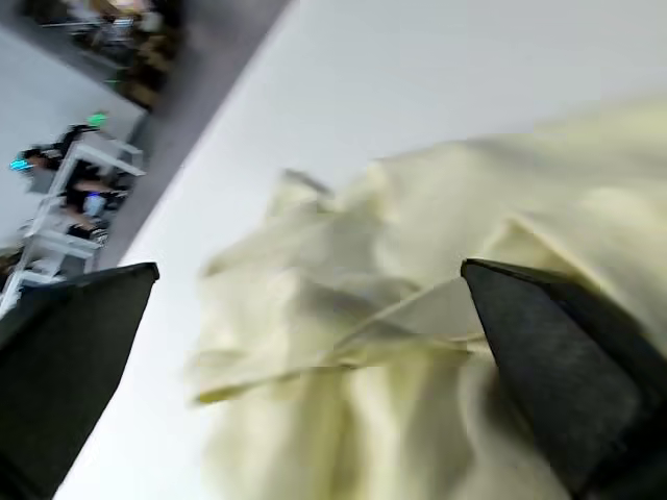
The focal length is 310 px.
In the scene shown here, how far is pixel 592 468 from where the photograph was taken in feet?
0.173

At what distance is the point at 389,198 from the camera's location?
0.183 meters

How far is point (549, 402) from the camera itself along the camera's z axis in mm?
62

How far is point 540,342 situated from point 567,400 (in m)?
0.011

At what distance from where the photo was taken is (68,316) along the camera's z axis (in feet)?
0.205

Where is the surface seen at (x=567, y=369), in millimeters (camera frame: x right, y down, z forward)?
(43, 19, 58)

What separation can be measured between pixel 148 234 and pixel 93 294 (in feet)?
1.450

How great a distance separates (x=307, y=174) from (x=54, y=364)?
222 mm

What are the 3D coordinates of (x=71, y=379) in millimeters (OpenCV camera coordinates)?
(-52, 23, 63)

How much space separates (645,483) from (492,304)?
0.142 ft

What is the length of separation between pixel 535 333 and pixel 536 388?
0.037 ft

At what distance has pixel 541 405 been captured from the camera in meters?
0.065

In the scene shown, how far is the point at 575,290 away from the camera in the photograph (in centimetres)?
6.3

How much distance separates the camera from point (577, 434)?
56 millimetres

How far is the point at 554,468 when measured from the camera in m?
0.061

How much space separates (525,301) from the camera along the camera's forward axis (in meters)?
0.068

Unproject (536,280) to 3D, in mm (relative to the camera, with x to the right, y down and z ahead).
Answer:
(43, 3, 66)
